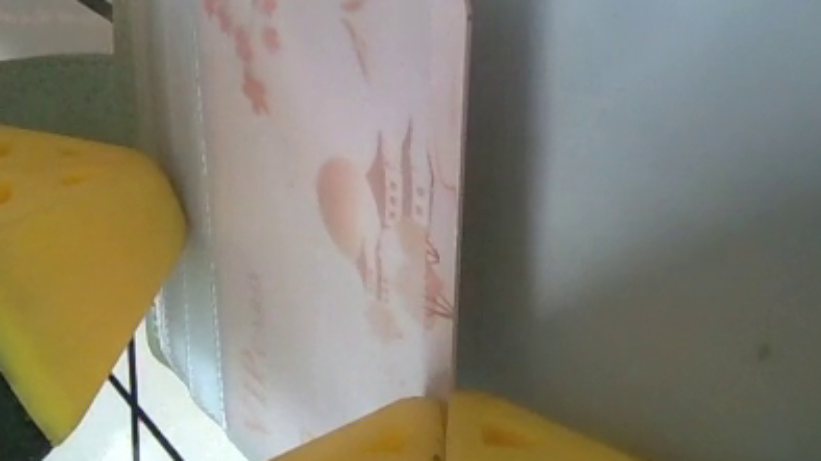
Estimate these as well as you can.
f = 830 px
From the camera's perspective, is 'to the right of the blossom card @ (334,195)' a wrong description of where the raised frosted sleeve @ (761,215) is? Answer: no
If the only one of the raised frosted sleeve @ (761,215) and the blossom card @ (334,195) left unmoved is the one nearest the lens, is the raised frosted sleeve @ (761,215) left unmoved? Answer: yes
